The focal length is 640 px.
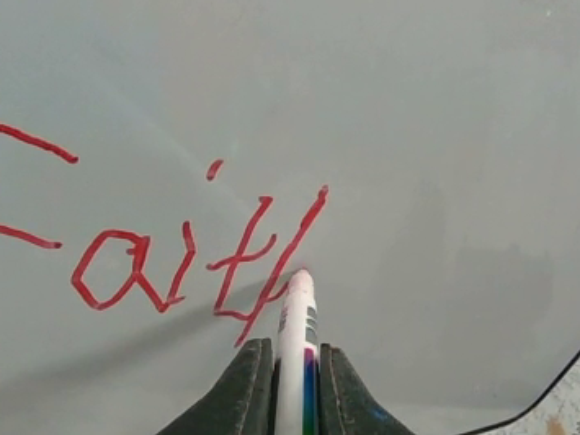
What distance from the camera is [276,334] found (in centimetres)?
22.8

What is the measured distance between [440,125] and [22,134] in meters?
0.123

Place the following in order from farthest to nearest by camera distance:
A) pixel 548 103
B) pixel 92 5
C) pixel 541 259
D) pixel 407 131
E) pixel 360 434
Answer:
pixel 541 259 → pixel 548 103 → pixel 407 131 → pixel 92 5 → pixel 360 434

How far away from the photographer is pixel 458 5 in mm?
178

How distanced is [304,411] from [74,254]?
3.13 inches

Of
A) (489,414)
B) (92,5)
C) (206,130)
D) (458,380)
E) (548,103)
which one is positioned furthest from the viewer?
(489,414)

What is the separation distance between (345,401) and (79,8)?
0.091 metres

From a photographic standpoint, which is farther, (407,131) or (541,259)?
(541,259)

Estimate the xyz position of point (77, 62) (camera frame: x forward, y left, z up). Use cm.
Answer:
(13.6, 4.4, 3.1)

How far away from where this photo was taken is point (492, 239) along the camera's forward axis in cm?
26.2

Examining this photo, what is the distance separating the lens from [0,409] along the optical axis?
0.181 m

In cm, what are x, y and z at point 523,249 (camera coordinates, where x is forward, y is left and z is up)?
(28.0, -10.3, -1.4)

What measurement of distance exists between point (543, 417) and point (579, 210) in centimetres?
32.8

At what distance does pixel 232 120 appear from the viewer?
0.164m

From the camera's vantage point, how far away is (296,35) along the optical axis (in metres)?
0.158

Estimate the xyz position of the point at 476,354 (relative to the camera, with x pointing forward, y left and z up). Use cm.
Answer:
(32.5, -9.7, -7.1)

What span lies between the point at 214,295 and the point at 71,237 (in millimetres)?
53

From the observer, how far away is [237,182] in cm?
17.7

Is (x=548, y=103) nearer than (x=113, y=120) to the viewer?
No

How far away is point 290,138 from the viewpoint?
0.579 ft

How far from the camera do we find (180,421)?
94 mm

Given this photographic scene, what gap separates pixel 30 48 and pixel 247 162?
0.063 m
